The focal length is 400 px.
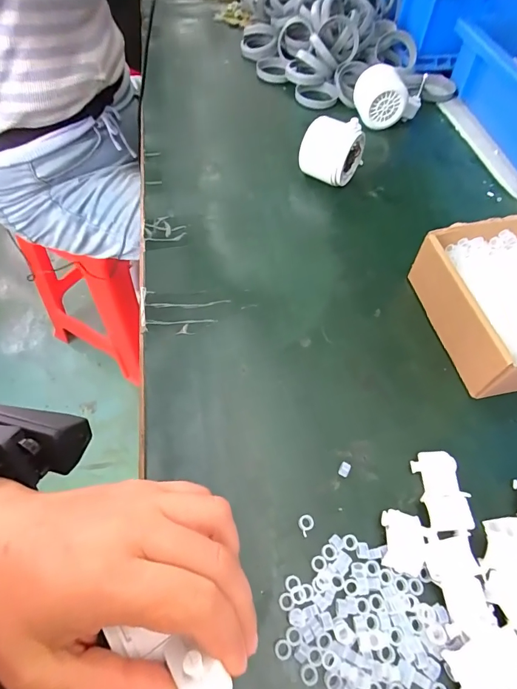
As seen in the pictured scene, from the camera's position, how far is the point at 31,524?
18.5 cm

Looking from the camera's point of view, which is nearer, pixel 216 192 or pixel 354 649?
pixel 354 649

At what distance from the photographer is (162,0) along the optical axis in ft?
2.362

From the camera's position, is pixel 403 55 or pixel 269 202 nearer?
pixel 269 202

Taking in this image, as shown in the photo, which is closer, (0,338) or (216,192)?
(216,192)

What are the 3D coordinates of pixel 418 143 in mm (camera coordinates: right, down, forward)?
(207, -260, 513)

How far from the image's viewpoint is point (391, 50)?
60.8 cm

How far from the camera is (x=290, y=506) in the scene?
257 millimetres

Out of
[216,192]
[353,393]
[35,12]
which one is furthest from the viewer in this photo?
[35,12]

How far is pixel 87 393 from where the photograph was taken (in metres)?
1.173

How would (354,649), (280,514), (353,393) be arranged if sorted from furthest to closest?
(353,393) > (280,514) > (354,649)

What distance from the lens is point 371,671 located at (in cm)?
20.8

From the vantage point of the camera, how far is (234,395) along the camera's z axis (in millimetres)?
296

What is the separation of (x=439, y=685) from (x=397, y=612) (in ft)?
0.117

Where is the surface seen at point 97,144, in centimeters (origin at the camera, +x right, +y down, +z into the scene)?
(-26.3, -32.8, 65.1)

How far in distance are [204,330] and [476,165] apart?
40.1 cm

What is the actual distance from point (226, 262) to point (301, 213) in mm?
115

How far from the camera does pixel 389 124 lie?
0.511 meters

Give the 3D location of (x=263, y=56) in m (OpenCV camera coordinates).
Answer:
(0.008, -0.438, 0.604)

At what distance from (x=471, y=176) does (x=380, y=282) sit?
219mm

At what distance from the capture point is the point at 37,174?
62.6 centimetres

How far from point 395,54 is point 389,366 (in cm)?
56.3

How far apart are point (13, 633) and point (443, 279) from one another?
34.0 centimetres
